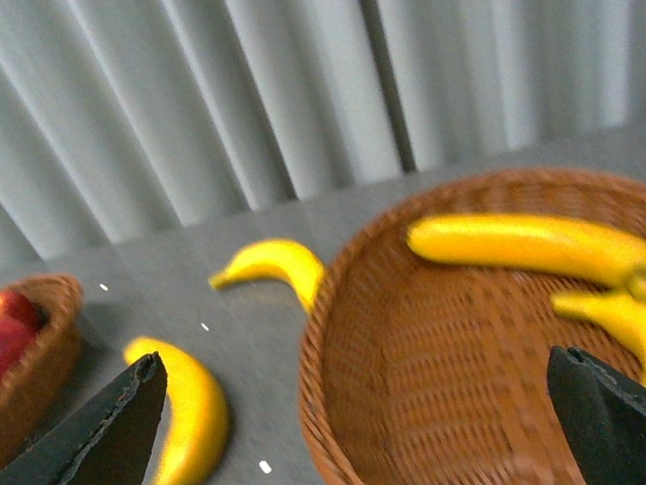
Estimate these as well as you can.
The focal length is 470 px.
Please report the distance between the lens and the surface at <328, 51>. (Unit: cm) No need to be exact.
Around 57 cm
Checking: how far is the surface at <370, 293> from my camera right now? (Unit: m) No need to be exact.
Around 0.36 m
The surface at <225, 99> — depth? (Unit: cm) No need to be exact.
Around 61 cm
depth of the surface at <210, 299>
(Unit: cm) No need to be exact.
Around 49 cm
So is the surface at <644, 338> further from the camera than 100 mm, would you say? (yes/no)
Yes
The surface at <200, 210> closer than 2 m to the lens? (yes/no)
Yes
